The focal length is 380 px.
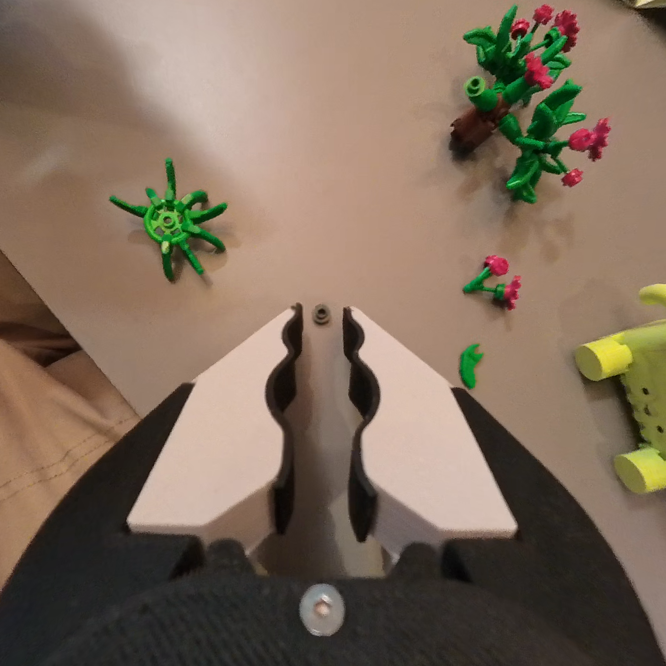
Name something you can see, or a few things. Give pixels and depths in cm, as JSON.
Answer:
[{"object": "loose green leaf", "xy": [470, 364], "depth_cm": 16.6}, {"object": "lime pot", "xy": [659, 406], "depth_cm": 15.2}, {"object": "small flower sprig", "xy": [496, 266], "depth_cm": 15.7}, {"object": "tiny dark round stud", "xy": [320, 315], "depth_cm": 16.6}, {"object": "grey table", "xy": [312, 84], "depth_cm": 18.2}, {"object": "brown stem", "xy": [478, 125], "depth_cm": 16.7}]

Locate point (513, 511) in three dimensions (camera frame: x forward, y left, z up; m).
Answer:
(0.066, -0.031, -0.031)

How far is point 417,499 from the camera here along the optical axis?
0.221ft

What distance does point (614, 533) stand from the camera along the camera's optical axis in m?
0.164

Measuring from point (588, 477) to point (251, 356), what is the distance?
0.157m

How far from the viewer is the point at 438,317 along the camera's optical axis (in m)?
0.171

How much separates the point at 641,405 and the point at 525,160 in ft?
0.364

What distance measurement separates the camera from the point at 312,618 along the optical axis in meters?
0.049

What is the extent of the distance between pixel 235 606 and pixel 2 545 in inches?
7.52

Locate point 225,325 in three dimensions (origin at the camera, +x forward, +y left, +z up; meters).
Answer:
(0.162, 0.047, 0.003)

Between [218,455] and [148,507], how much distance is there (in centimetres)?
1.5

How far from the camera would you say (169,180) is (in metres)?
0.153

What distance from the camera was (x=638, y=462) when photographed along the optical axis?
156 mm

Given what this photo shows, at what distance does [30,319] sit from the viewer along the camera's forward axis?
23.2 centimetres

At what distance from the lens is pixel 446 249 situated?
0.578ft
